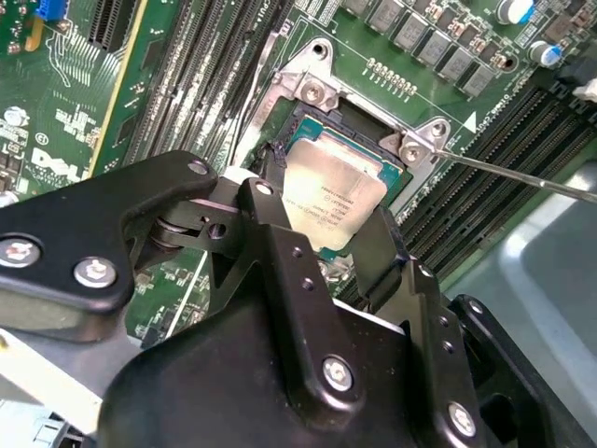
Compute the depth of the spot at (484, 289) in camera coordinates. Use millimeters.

174 millimeters

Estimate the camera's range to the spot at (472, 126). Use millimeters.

146 millimeters

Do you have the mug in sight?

no

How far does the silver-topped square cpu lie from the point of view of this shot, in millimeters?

151 millimeters

